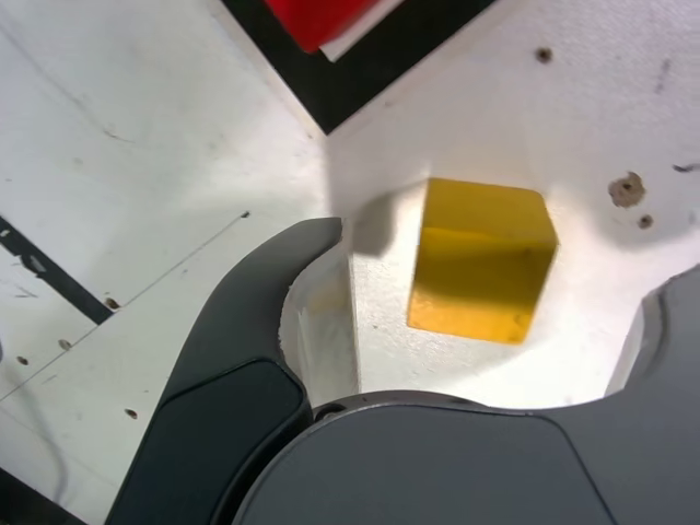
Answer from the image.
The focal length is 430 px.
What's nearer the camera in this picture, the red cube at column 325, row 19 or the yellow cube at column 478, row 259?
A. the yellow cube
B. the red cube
B

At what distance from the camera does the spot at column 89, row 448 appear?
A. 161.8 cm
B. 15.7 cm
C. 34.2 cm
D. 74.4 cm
C

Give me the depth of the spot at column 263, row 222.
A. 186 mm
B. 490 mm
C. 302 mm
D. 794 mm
A

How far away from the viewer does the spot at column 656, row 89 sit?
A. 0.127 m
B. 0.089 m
A

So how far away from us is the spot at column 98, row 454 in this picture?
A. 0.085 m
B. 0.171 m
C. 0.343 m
C

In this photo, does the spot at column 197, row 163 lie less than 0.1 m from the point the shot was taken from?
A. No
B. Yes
A

